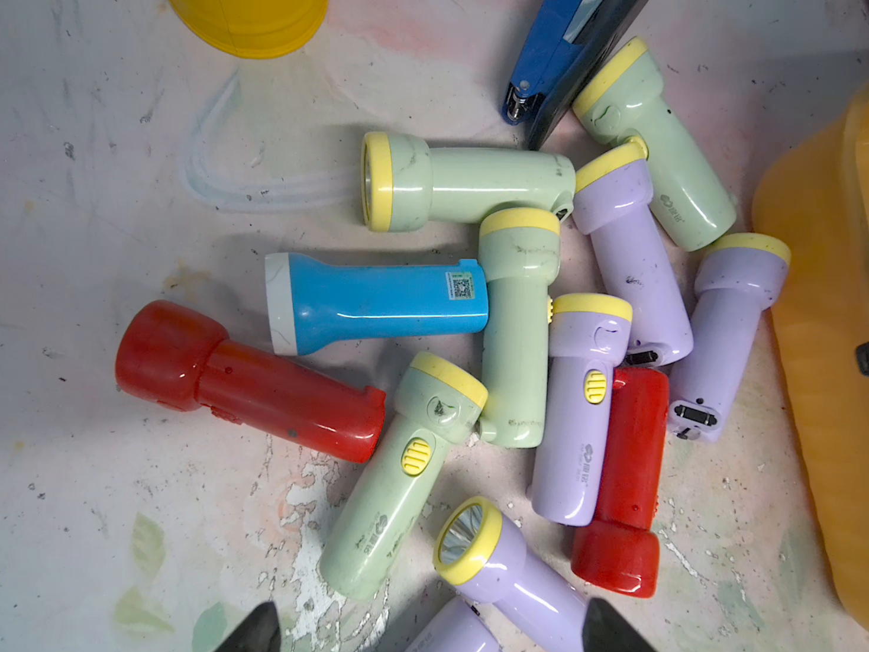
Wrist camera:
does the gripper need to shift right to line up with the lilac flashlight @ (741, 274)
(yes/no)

Yes.

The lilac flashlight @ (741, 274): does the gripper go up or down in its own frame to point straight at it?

up

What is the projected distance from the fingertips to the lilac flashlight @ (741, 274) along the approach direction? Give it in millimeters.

181

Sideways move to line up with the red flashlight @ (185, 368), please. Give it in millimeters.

113 to the left

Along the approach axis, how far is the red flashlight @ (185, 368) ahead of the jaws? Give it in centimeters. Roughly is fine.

10

